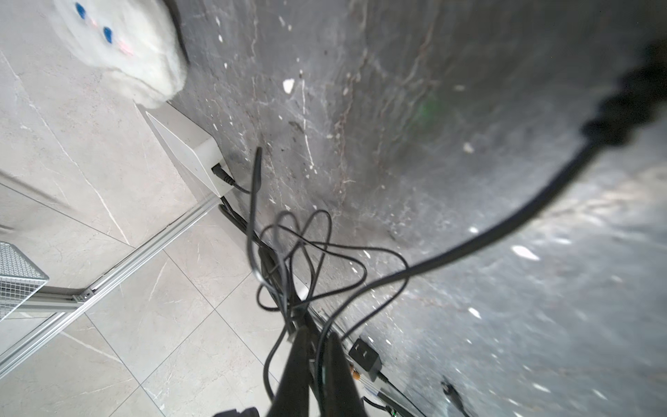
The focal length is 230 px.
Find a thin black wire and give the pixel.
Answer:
(253,209)

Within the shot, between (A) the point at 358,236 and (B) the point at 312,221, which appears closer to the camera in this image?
(A) the point at 358,236

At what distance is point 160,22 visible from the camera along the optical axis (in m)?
0.12

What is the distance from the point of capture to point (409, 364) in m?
0.24

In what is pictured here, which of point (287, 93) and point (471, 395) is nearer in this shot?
point (287, 93)

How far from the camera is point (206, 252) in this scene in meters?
0.82

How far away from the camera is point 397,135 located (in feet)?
0.26

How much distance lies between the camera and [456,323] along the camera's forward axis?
0.424 feet

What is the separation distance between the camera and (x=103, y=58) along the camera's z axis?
13.1cm

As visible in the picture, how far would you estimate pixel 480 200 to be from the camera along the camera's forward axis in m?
0.07

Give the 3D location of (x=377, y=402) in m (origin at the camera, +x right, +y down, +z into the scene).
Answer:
(0.149, 0.473, 0.609)

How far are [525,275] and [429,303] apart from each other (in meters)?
0.06

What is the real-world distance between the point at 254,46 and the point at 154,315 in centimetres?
87.6

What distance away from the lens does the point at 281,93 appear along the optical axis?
0.11 metres

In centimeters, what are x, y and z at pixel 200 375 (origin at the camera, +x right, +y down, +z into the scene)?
(-35.6, 46.4, 69.5)

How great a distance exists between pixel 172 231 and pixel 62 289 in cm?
28.9

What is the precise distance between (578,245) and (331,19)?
92mm

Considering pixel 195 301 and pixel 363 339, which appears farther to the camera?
pixel 195 301
